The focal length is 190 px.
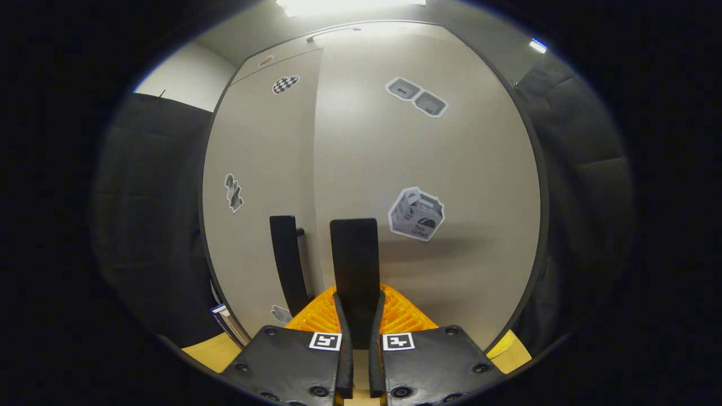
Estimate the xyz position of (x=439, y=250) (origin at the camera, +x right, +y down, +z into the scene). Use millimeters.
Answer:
(75, 47, 162)

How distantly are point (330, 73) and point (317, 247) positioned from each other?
0.245m

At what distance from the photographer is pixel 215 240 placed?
0.231 meters

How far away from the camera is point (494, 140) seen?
0.143 metres

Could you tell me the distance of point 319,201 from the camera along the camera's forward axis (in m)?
0.176

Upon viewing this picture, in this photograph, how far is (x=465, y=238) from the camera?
0.158 meters

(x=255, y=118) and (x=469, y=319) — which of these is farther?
(x=255, y=118)

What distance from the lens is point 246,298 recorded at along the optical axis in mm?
227

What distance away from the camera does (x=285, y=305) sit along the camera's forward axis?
20.7 cm

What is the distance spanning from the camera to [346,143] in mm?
171

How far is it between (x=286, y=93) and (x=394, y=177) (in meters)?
0.211

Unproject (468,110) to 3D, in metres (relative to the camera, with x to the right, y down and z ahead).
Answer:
(0.115, -0.120, 0.146)

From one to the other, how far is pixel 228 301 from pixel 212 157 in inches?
12.46

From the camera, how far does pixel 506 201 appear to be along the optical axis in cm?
14.6

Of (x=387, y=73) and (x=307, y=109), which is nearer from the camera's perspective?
(x=387, y=73)

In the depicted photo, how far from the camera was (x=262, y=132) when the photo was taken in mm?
204

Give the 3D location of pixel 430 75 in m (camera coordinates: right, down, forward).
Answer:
(0.080, -0.176, 0.148)

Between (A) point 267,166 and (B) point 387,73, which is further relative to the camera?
(A) point 267,166

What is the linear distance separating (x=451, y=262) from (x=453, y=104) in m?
0.191

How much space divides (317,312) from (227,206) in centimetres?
23.1

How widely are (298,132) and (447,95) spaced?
0.181 m
